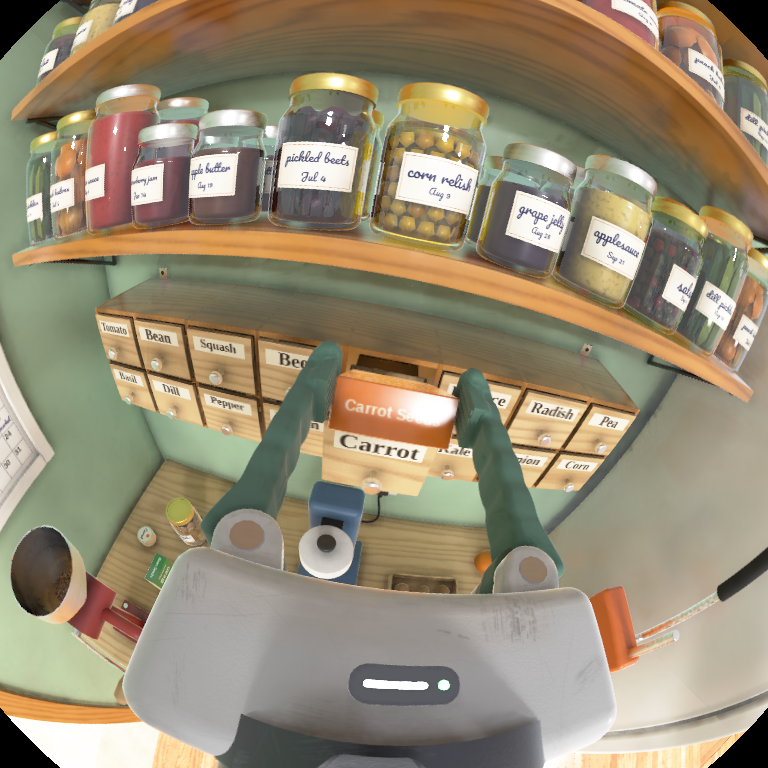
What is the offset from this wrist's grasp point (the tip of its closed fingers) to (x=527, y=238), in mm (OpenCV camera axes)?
(94, -102, 5)

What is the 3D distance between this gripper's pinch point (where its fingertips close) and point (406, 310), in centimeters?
29.2

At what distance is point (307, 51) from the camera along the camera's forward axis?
0.189 metres

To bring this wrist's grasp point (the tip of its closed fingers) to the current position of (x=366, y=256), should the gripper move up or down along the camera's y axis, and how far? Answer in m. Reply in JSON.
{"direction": "up", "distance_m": 0.081}

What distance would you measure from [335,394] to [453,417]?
66 millimetres

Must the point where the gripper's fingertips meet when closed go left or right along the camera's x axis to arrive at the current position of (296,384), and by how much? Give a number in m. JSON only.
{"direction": "left", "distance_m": 0.048}

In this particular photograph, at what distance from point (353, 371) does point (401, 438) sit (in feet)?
0.264

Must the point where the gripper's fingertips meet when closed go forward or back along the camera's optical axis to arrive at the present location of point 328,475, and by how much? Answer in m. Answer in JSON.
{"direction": "forward", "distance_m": 0.105}

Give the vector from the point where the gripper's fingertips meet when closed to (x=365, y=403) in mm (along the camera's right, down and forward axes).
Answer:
(-18, 12, -14)

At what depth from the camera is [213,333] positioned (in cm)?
32.3

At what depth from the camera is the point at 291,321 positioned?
1.168 ft

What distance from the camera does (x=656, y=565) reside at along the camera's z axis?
33.3 centimetres

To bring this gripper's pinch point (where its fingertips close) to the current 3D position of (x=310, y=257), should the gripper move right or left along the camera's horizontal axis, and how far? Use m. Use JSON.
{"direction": "left", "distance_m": 0.058}

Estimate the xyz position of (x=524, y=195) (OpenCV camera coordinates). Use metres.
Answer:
(0.098, -0.132, 0.167)

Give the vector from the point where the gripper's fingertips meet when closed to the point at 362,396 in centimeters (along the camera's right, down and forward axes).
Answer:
(-2.0, 0.8, -1.5)

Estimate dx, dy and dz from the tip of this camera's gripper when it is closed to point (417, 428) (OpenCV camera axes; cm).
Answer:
(1.0, 2.6, -1.3)

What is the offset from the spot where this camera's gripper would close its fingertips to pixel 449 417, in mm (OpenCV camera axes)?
(28, 20, -13)

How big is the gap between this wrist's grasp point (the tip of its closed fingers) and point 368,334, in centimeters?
19.3

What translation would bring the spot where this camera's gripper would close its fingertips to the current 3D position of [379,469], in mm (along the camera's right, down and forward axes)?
(-13, 80, 92)

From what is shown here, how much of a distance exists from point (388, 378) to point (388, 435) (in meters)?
0.067
